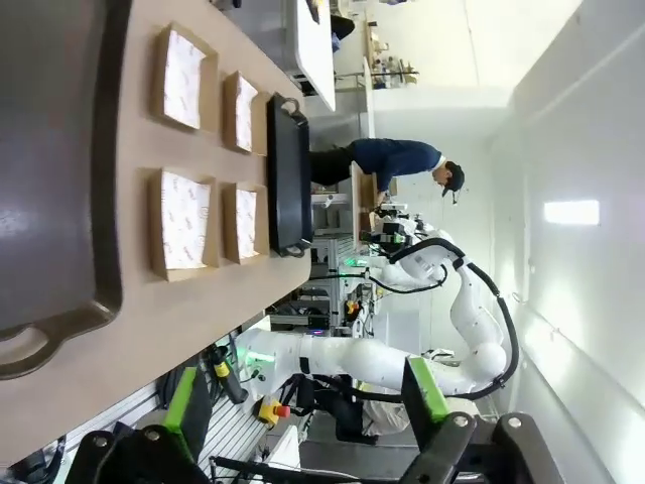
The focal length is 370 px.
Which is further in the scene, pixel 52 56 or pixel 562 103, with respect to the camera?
pixel 562 103

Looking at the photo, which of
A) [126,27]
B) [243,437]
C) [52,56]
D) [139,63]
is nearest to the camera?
[52,56]

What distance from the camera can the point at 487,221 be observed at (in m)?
4.123

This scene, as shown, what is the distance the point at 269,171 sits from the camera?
2.654ft

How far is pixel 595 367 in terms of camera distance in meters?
1.801

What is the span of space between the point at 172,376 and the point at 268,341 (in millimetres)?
398

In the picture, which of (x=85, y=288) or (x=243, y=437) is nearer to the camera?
(x=85, y=288)

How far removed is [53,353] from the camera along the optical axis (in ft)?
0.809

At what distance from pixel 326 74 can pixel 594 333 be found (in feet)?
7.428

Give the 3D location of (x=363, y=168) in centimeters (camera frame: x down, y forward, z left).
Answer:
(-50.9, 227.2, -30.0)

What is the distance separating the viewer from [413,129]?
13.022 ft

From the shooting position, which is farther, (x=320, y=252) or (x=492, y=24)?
(x=492, y=24)

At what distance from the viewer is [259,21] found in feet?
5.264

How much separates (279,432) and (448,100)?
3.530 metres

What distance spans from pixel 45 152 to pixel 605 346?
260.9 centimetres

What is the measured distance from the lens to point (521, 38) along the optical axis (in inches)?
131.65

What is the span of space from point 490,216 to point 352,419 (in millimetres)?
2869

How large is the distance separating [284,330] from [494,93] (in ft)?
10.363

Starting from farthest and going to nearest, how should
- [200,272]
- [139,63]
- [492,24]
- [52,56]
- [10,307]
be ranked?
[492,24]
[200,272]
[139,63]
[52,56]
[10,307]

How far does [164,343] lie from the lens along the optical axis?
45.4 cm

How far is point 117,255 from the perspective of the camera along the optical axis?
13.45 inches

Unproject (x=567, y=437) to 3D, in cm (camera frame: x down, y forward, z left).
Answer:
(137.2, 196.0, -183.8)

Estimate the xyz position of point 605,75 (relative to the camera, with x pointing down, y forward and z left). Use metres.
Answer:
(-1.061, 1.535, -1.764)
